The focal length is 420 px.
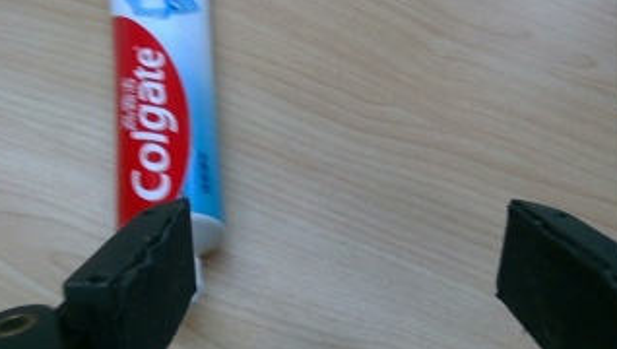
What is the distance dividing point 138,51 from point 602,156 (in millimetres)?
234

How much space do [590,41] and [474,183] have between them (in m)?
0.14

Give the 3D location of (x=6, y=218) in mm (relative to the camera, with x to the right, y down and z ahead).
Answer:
(-118, 17, 163)

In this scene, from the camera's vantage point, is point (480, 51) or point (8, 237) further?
point (480, 51)

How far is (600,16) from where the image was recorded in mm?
279

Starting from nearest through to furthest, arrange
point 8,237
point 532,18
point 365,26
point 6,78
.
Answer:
point 8,237 < point 6,78 < point 365,26 < point 532,18

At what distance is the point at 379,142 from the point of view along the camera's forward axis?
20.6 cm

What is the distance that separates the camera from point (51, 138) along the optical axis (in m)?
0.18

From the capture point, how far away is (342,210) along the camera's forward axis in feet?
0.61

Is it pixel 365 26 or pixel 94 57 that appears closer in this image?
pixel 94 57

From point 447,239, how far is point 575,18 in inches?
7.51

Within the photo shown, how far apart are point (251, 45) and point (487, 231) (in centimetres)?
14.9

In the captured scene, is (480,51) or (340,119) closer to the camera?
(340,119)

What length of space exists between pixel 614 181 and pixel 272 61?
0.614ft

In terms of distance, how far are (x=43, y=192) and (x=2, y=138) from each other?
0.03 m

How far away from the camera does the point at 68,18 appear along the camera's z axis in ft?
0.70

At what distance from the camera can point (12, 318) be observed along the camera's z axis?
6.2 cm

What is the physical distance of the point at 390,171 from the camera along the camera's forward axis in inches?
7.85

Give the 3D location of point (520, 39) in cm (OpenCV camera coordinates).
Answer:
(12.8, -8.1, 25.7)

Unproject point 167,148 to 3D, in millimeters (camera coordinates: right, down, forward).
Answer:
(-49, -9, 148)

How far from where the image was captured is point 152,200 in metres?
0.14

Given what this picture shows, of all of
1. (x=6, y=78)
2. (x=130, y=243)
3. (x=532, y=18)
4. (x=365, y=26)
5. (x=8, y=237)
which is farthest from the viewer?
(x=532, y=18)

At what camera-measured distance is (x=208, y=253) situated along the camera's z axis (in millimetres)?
169
